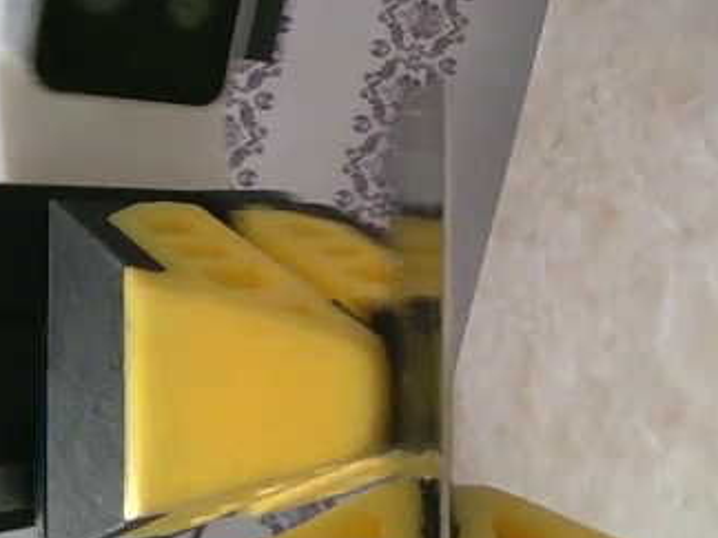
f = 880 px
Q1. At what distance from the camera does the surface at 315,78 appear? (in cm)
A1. It's roughly 65.2 centimetres from the lens.

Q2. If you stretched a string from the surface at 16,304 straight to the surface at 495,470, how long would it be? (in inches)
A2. Estimated: 17.3 inches.

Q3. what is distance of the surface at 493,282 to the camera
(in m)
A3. Close to 0.614 metres.

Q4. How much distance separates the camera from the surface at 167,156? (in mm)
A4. Close to 188 millimetres.

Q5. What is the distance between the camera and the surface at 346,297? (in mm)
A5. Maybe 131 millimetres.

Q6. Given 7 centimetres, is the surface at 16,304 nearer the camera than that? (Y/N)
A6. N

